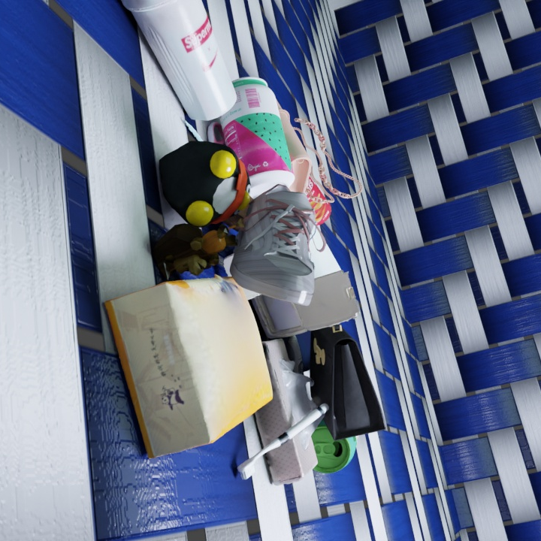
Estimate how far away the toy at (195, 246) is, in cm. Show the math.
Opposite edges: (151, 249), (236, 244)
Physical span parallel to the image plane ≈ 8.9 cm
Span in the image = √((236 − 151)² + (249 − 244)²) = 85 px
Focal length ≈ 690 px
Distance = focal length × physical span ÷ span in the image = 690 × 8.9 ÷ 85 = 72.2 cm
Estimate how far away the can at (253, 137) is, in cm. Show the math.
Opposite edges: (240, 77), (267, 190)
Physical span parallel to the image plane ≈ 17.1 cm
Span in the image = √((267 − 240)² + (190 − 77)²) = 116 px
Distance = focal length × physical span ÷ span in the image = 690 × 17.1 ÷ 116 = 101.7 cm
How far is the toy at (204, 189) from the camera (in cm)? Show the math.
Opposite edges: (160, 183), (248, 183)
Physical span parallel to the image plane ≈ 10.3 cm
Span in the image = 248 − 160 = 88 px
Distance = focal length × physical span ÷ span in the image = 690 × 10.3 ÷ 88 = 80.8 cm
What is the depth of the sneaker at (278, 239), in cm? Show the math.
Opposite edges: (276, 186), (276, 299)
Physical span parallel to the image plane ≈ 12.7 cm
Span in the image = 299 − 186 = 113 px
Distance = focal length × physical span ÷ span in the image = 690 × 12.7 ÷ 113 = 77.5 cm
